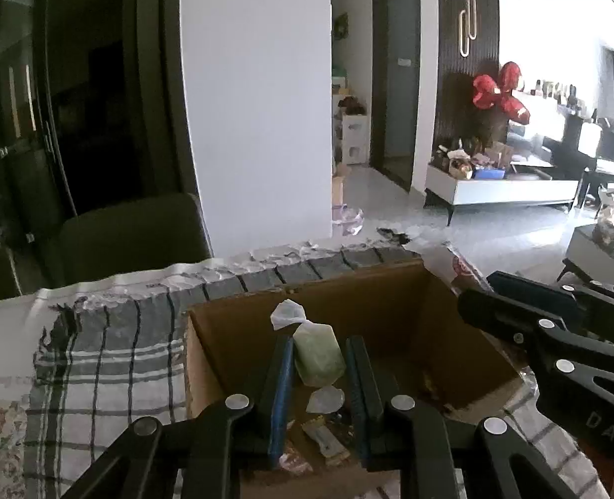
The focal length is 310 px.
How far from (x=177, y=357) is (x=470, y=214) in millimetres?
2527

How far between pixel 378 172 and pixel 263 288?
9.899ft

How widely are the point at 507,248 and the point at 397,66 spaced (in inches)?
79.36

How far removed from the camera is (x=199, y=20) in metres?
0.862

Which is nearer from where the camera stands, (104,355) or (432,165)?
(104,355)

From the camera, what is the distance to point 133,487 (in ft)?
0.147

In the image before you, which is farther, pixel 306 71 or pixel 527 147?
pixel 527 147

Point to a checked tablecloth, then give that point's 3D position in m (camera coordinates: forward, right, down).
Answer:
(94, 377), at (0.319, -0.296, 0.170)

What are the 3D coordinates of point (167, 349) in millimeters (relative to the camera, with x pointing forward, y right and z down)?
(371, -192, 134)

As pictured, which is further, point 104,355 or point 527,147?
point 527,147

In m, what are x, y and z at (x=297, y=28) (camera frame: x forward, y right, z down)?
(0.977, -0.048, -0.874)

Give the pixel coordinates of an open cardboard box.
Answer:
(467,327)

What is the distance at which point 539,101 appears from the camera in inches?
80.11

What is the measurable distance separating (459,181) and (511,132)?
3.231 ft

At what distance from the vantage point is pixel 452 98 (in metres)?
2.002

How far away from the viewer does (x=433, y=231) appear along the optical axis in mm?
2072

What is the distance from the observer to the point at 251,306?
0.237 metres

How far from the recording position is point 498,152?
2.051 meters

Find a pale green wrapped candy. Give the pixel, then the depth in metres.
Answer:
(318, 357), 0.116 metres

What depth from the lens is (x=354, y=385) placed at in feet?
0.287
